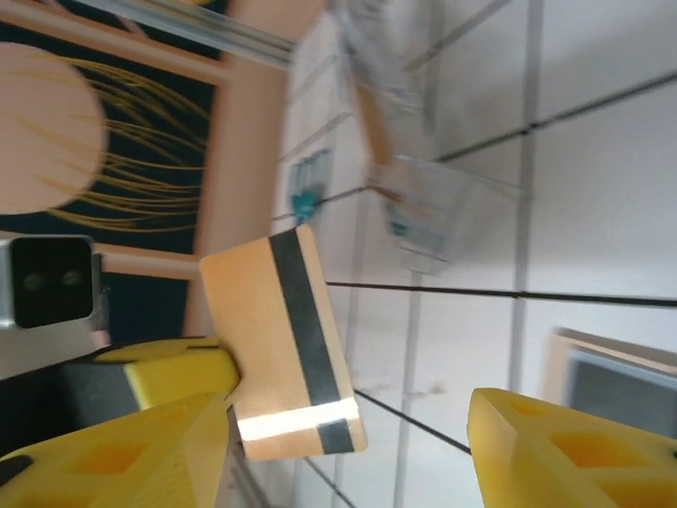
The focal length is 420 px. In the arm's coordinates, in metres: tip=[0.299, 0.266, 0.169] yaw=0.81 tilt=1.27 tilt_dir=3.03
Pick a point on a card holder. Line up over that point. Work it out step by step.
Card holder: pixel (624, 386)
Spot straight below the gripper: right of the image
Gap right in the image: about -0.026 m
Gap up in the image: about 0.013 m
Image right, in the arm's axes = (cos(yaw), sin(yaw)) = (cos(0.81), sin(0.81)) = (0.689, 0.724)
Image up, in the arm's axes = (-sin(yaw), cos(yaw)) = (-0.724, 0.689)
Move = gap right * image right + gap up * image up = -0.026 * (0.689, 0.724) + 0.013 * (-0.724, 0.689) = (-0.027, -0.010) m
Goal = tip + move = (0.299, 0.266) + (-0.027, -0.010) = (0.272, 0.256) m
Length of the move = sqrt((-0.027)^2 + (-0.010)^2) = 0.029 m
Lined up before moving (within 0.02 m)? 0.029 >= 0.02, so no
